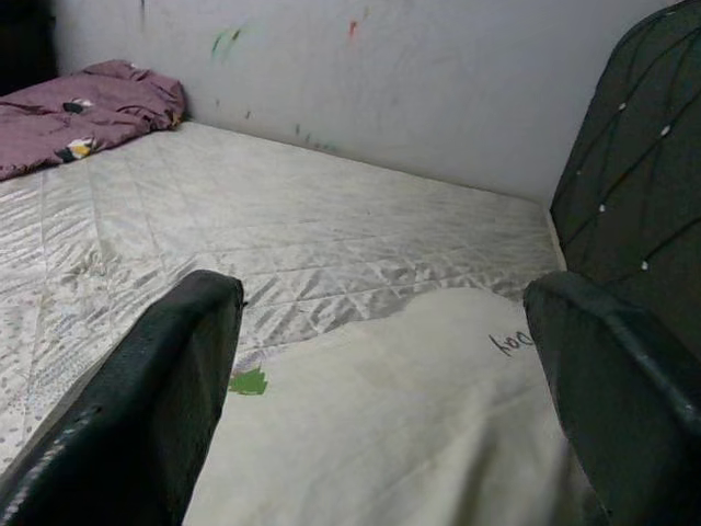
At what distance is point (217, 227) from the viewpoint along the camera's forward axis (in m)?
0.92

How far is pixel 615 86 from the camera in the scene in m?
0.97

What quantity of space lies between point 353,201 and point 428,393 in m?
0.78

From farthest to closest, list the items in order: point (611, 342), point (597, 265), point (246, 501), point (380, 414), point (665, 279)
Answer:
1. point (597, 265)
2. point (665, 279)
3. point (380, 414)
4. point (246, 501)
5. point (611, 342)

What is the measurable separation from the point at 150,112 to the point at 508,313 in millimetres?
1249

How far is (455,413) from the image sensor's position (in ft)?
1.24

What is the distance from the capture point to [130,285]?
0.72m

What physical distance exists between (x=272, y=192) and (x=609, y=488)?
42.35 inches

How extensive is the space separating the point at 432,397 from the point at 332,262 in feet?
1.64

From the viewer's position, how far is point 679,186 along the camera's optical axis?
23.55 inches

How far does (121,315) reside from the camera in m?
0.66

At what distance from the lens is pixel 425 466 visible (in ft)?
1.10

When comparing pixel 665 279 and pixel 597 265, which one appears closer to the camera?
pixel 665 279

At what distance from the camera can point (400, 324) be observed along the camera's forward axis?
499 millimetres

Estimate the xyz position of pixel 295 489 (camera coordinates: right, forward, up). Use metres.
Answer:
(-0.040, 0.316, -0.163)

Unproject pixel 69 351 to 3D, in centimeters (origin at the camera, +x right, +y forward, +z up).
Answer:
(-36.6, 58.4, -12.3)

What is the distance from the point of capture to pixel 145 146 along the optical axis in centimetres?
125.4

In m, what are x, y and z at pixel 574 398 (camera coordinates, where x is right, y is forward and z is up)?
(0.041, 0.083, -0.026)

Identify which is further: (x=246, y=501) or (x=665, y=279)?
(x=665, y=279)

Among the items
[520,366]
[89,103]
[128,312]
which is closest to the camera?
[520,366]

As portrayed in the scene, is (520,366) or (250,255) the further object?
(250,255)

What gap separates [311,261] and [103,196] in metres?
0.49

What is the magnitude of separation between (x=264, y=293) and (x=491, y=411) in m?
0.46
